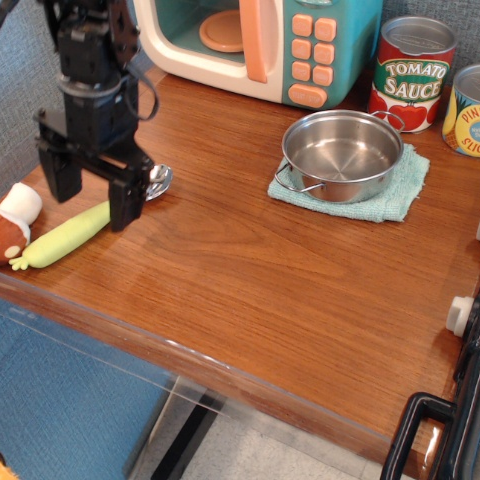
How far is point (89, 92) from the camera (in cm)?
38.8
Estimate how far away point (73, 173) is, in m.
0.472
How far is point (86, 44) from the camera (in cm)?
37.3
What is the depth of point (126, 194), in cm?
42.6
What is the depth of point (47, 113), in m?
0.444
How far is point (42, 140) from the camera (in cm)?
44.3
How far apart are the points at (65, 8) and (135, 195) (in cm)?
13.0
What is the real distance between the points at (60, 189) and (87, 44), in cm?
13.3
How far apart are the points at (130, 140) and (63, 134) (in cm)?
4.6
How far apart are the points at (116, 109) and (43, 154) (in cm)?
7.1
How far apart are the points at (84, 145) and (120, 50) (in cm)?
7.4
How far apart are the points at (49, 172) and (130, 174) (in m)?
0.073
